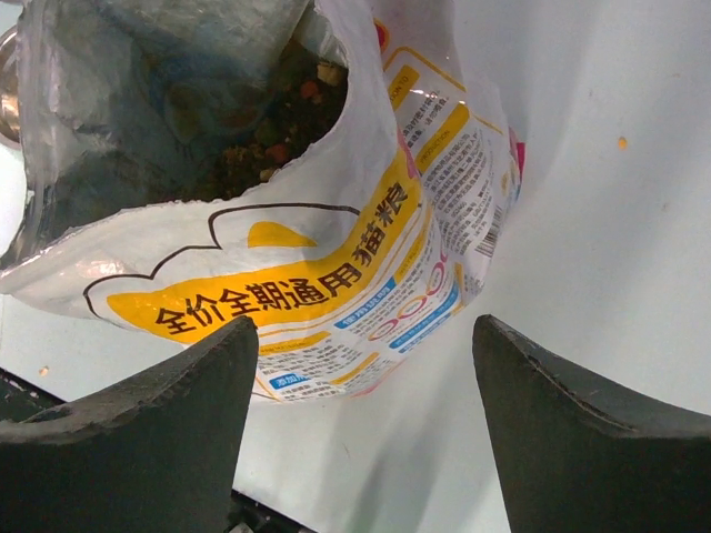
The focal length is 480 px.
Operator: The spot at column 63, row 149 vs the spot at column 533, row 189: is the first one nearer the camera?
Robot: yes
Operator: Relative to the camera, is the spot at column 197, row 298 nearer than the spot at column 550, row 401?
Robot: no
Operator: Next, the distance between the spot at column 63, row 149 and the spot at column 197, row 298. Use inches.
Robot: 3.6
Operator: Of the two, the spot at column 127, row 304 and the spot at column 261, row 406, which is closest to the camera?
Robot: spot at column 127, row 304
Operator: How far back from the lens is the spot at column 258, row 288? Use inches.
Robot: 7.7
